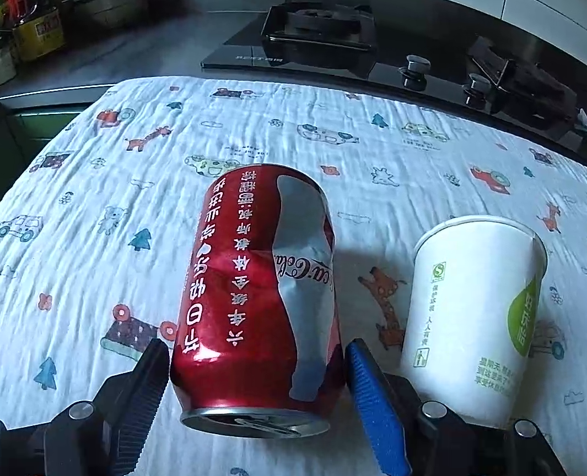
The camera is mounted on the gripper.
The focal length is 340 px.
The point at [458, 277]: less than 7.3 centimetres from camera? Answer in JSON.
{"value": false}
Looking at this photo, what's the depth of the point at [466, 234] (cm)? Answer in JSON.
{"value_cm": 13.5}
Check whether the distance from the camera to the point at [520, 276] is below 28 centimetres. Answer in JSON.
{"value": true}
Which is nearer to the camera, would you say: the point at [123, 52] or the point at [42, 152]? Answer in JSON.
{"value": "point at [42, 152]"}
How far back from the lens is the point at [242, 247] (cm)? Answer in JSON.
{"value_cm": 11.4}
How far would I have to move to get from the point at [458, 277] to the point at [242, 247] in a straight line (cm)? Answer in JSON.
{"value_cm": 8.6}
